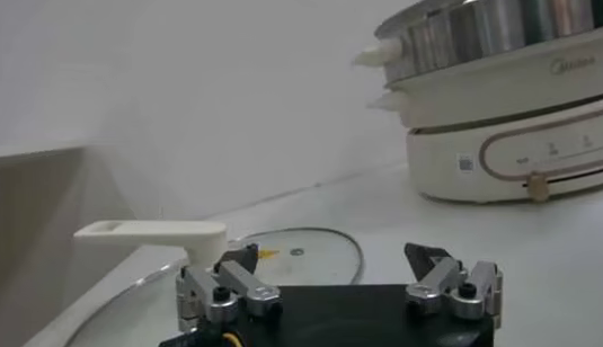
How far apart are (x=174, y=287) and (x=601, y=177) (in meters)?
0.448

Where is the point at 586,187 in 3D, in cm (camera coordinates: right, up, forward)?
(26.9, -1.3, 33.8)

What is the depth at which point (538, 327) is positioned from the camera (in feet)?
0.679

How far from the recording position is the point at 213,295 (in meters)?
0.161

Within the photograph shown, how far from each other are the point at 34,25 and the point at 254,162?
47.2 cm

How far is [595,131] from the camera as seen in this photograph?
1.064 feet

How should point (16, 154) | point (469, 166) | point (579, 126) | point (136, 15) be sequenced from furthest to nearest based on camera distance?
point (136, 15), point (16, 154), point (469, 166), point (579, 126)

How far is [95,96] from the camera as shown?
711mm

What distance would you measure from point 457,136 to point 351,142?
1.191 ft

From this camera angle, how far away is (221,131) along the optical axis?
0.732m

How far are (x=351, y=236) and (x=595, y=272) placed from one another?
0.765 ft

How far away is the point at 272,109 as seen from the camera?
72.6 centimetres

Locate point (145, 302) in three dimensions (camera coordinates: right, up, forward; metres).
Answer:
(-0.167, -0.138, 0.405)

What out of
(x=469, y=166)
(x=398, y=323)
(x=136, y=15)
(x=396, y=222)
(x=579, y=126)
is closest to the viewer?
(x=398, y=323)

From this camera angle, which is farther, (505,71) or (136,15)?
(136,15)

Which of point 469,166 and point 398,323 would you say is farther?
point 469,166

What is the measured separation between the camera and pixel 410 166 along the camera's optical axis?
1.594 feet

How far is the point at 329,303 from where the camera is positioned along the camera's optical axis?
0.162 meters

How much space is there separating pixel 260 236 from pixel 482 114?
1.031 feet

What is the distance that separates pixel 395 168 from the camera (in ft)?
2.325

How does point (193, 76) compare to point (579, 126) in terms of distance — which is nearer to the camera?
point (579, 126)

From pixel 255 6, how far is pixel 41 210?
1.912 feet

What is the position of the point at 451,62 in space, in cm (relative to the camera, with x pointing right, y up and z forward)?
(15.1, 11.1, 36.3)
